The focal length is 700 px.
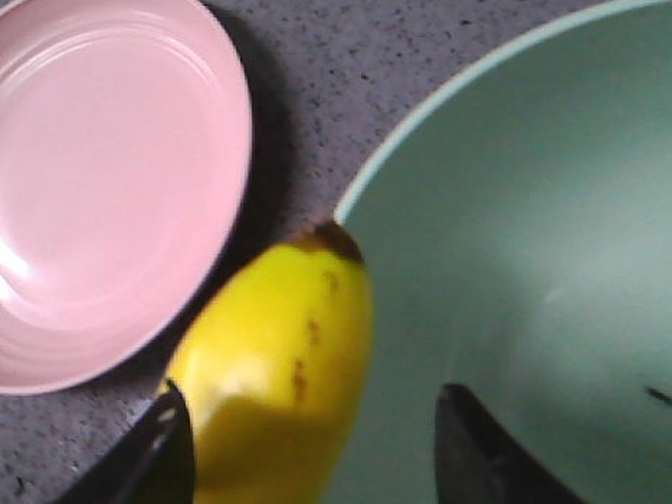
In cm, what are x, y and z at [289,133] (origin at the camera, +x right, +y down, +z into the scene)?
(-2.0, -5.2, 30.5)

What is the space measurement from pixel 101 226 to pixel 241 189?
0.259 ft

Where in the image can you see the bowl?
(589, 275)

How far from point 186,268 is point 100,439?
7.9 cm

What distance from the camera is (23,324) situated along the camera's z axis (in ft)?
1.02

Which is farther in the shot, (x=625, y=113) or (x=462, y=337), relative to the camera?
(x=462, y=337)

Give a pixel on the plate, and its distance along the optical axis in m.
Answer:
(68, 177), 0.330 m

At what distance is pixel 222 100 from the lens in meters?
0.31

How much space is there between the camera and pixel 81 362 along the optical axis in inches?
11.26

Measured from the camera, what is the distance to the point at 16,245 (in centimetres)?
32.7

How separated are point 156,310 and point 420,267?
0.12m

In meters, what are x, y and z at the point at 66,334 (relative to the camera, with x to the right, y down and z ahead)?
(-0.117, 0.036, 0.302)

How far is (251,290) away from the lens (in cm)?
13.2

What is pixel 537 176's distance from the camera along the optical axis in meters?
0.21

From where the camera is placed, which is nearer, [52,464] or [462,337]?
[462,337]

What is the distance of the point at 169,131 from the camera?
0.32m

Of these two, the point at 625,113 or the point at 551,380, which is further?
the point at 551,380

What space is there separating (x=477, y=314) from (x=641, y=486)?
0.07m

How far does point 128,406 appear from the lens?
0.29 metres
